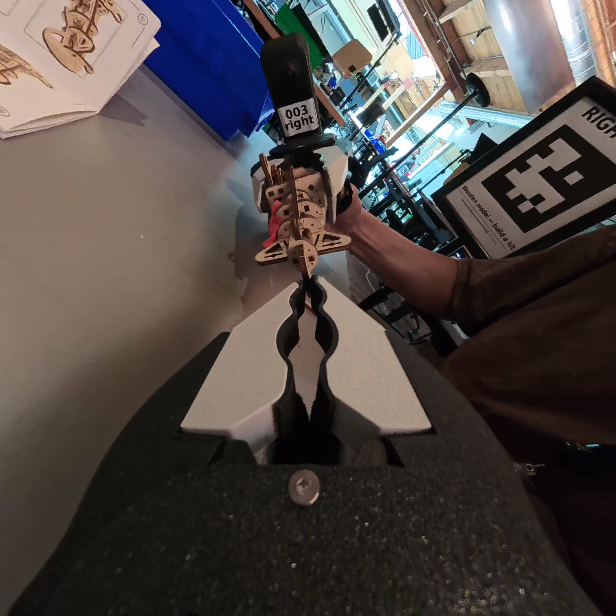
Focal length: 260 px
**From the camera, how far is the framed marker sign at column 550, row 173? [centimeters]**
~48.7 cm

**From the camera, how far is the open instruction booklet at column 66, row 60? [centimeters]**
~19.0 cm

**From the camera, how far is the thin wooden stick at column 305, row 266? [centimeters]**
~14.3 cm

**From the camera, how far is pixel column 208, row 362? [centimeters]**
~8.3 cm

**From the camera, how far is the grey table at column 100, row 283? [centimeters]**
~13.8 cm

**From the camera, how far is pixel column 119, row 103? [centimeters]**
~23.4 cm

